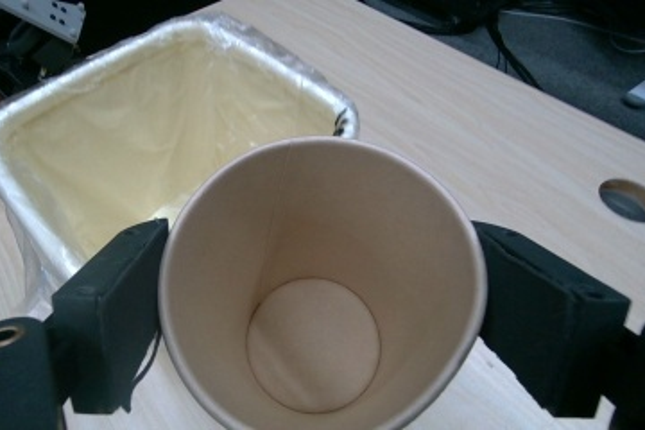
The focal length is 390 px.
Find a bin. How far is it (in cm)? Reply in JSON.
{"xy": [149, 142], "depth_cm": 29.4}
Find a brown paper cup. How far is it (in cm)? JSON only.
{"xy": [321, 296], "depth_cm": 15.9}
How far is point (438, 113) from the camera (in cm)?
41.4
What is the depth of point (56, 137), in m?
0.238
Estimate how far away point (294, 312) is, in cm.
15.6
